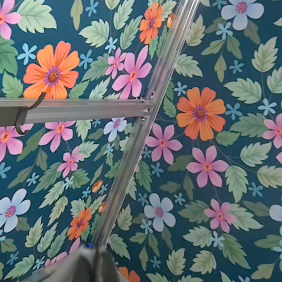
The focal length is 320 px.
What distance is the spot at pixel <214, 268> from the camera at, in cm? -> Roughly 80.2 centimetres from the viewpoint.
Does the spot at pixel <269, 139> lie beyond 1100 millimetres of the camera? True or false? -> False.
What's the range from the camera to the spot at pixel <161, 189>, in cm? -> Maybe 85.2 centimetres.
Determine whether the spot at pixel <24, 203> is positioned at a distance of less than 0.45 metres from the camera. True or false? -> False.
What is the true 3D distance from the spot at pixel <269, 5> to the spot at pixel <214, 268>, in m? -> Estimated: 0.561 metres.
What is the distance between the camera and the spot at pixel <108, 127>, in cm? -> 74.2 centimetres or so.
